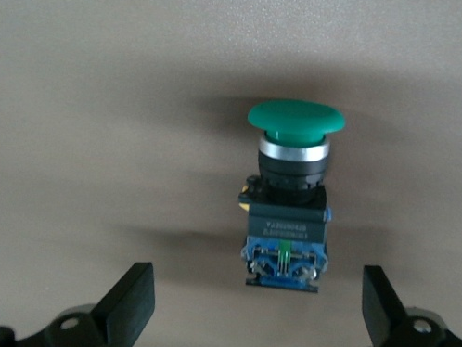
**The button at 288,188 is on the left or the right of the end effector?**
right

